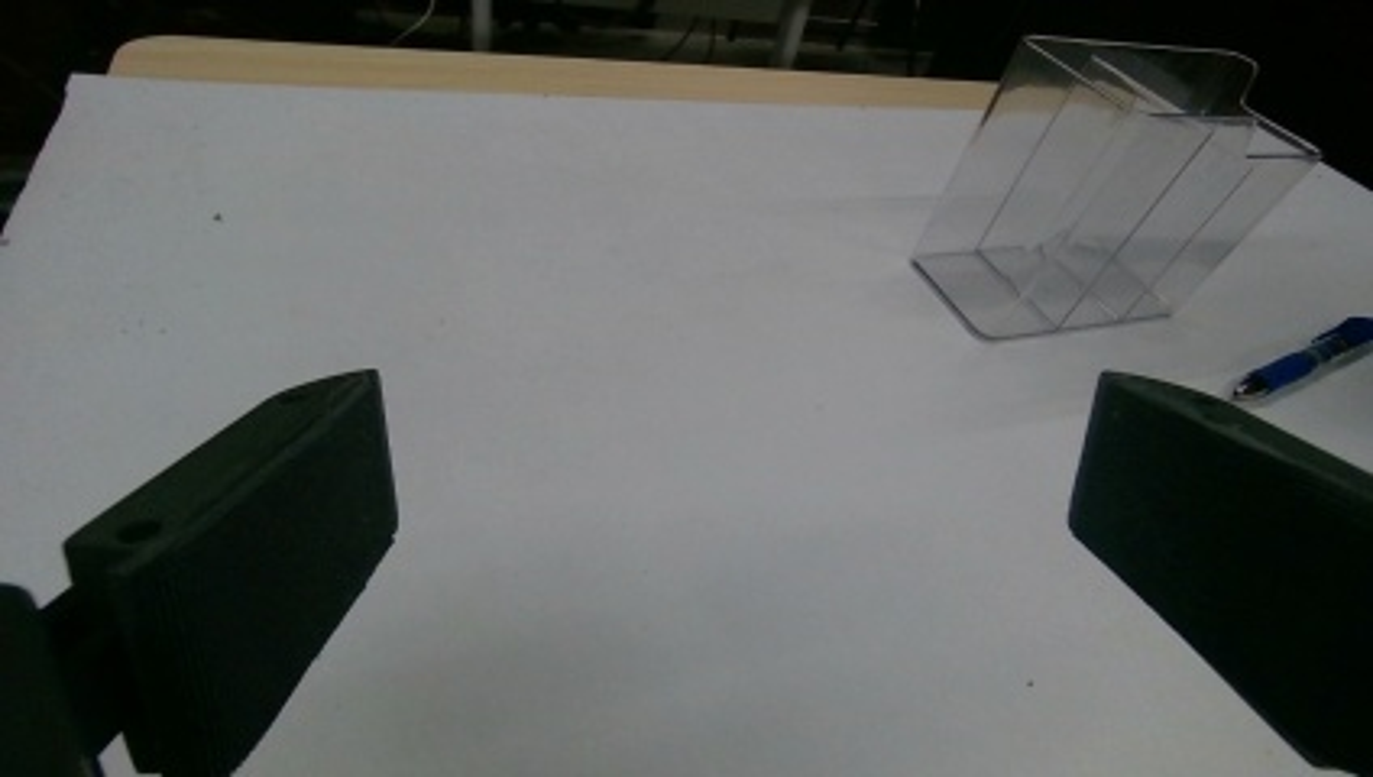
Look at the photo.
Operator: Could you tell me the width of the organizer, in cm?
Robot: I'd say 16.3 cm.
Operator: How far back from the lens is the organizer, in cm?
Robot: 26.1 cm.
